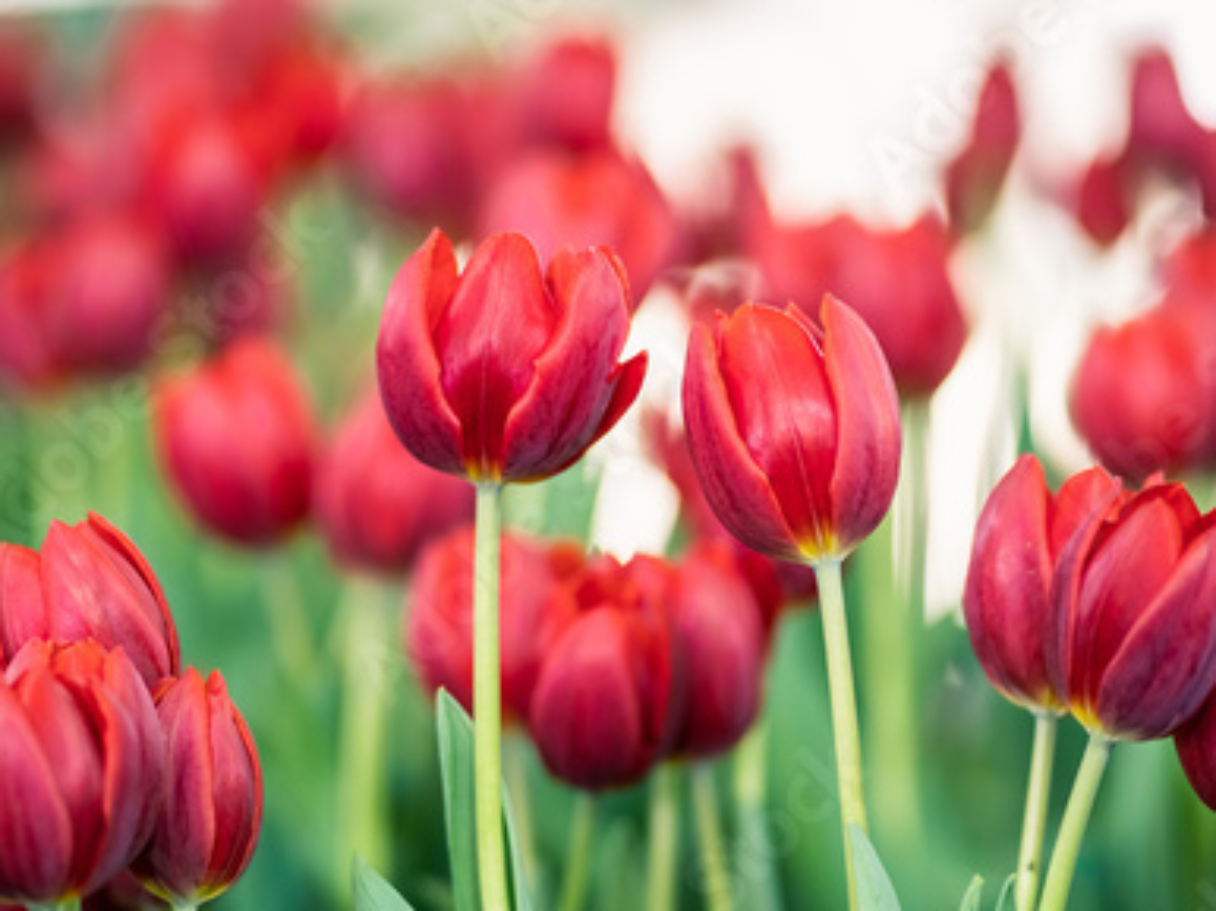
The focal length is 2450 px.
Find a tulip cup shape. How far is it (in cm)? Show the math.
Pixel: (505, 357)
Endpoints: (379, 376), (644, 354)
Size in pixels = √((644 − 379)² + (376 − 354)²) = 266 px
Physical size ≈ 6.0 cm
Distance = focal length × physical size ÷ size in pixels = 2450 × 6.0 ÷ 266 = 55.3 cm
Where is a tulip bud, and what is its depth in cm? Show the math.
Pixel: (792, 430)
Endpoints: (760, 307), (830, 559)
Size in pixels = √((830 − 760)² + (559 − 307)²) = 262 px
Physical size ≈ 5.9 cm
Distance = focal length × physical size ÷ size in pixels = 2450 × 5.9 ÷ 262 = 55.2 cm
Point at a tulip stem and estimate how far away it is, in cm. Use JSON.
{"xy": [1034, 818], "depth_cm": 55.5}
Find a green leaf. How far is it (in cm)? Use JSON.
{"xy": [464, 849], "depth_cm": 58.4}
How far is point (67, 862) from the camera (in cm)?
52.2
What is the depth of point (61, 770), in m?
0.519
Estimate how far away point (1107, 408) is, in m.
0.746
